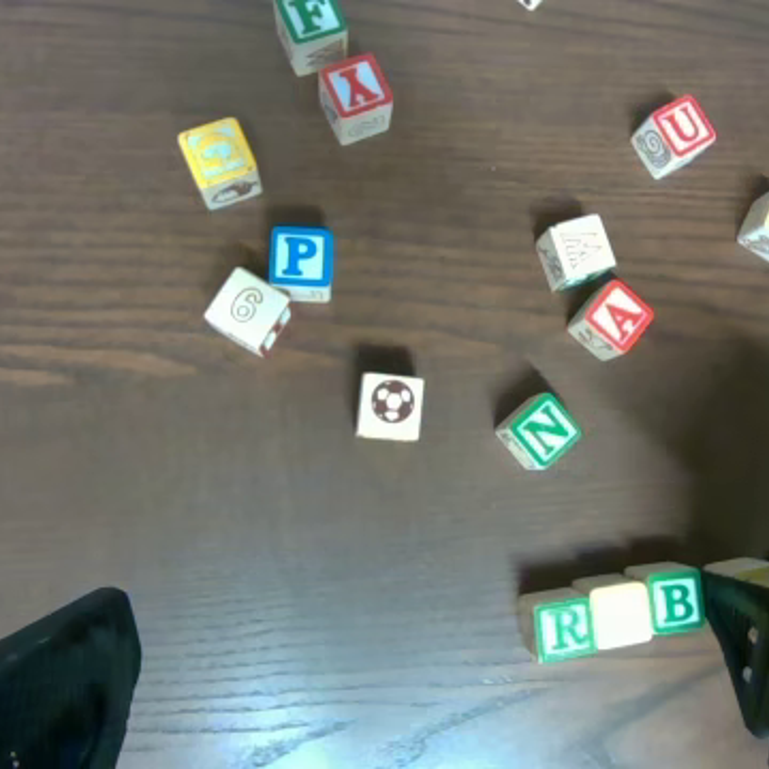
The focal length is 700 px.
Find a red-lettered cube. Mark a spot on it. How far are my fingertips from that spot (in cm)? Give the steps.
Where the fingertips would meet: at (459, 630), depth ≈ 9.5 cm
Red-lettered cube: at (616, 317), depth ≈ 36.7 cm
Ahead = object depth − fingertip depth = 36.7 − 9.5 = 27.2 cm
Right of the fingertips ≈ 8.0 cm
Down from the fingertips ≈ -7.0 cm
Straight-line distance = √(ahead² + right² + down²) = √(27.2² + 8.0² + (-7.0)²) = 29.2 cm
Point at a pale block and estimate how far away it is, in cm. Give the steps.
Location: (391, 394)
Opposite edges: (387, 438), (393, 376)
Size in pixels = √((393 − 387)² + (438 − 376)²) = 62 px
Physical size ≈ 3.0 cm
Depth = focal length × physical size ÷ size in pixels = 700 × 3.0 ÷ 62 = 33.9 cm
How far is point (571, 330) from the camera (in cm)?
38.5
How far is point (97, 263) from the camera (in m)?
0.352
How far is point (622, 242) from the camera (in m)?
0.408
